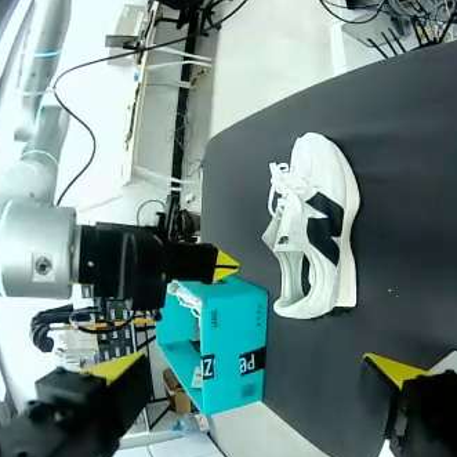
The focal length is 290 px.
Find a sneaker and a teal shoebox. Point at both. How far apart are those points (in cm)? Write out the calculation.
Sneaker: at (314, 195), depth ≈ 40.8 cm
Teal shoebox: at (218, 347), depth ≈ 57.4 cm
Offset in the image plane ≈ 31.6 cm
Depth offset = 57.4 - 40.8 = 16.6 cm
Total distance = √(offset in the image plane² + depth offset²) = √(31.6² + 16.6²) = 35.7 cm
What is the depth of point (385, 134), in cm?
35.8
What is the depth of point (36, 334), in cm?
202.6
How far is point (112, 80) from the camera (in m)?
2.69
